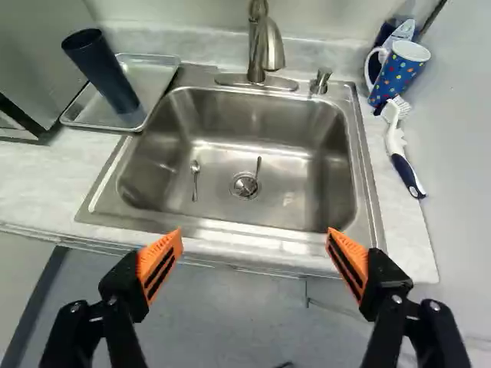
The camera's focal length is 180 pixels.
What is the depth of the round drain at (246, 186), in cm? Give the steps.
True size ≈ 10.3 cm
Endpoints: (232, 180), (258, 191)
Apparent size = sqrt((258 - 232)^2 + (191 - 180)^2) = 28 px
Distance = focal length * true size / apparent size = 180 * 10.3 / 28 = 66.2 cm
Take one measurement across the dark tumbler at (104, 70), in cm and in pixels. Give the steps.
True size ≈ 7.5 cm
Endpoints: (91, 81), (117, 60)
Apparent size = sqrt((117 - 91)^2 + (81 - 60)^2) = 33 px
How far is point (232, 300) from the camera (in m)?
1.04
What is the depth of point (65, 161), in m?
0.43
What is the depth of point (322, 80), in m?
0.52
